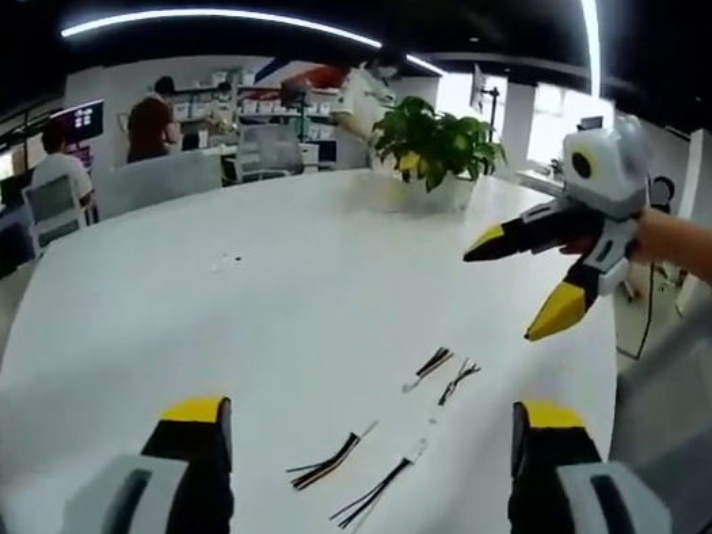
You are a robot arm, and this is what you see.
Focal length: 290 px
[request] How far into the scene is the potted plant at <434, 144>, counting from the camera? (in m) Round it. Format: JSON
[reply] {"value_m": 0.68}
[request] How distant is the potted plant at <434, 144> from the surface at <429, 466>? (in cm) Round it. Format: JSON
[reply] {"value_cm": 71}
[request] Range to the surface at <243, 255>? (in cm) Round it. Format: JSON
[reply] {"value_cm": 49}
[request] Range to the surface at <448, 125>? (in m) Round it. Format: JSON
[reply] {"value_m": 0.67}
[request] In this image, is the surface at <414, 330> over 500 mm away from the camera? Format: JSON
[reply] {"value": false}
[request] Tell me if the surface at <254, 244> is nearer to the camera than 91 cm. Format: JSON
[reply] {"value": true}
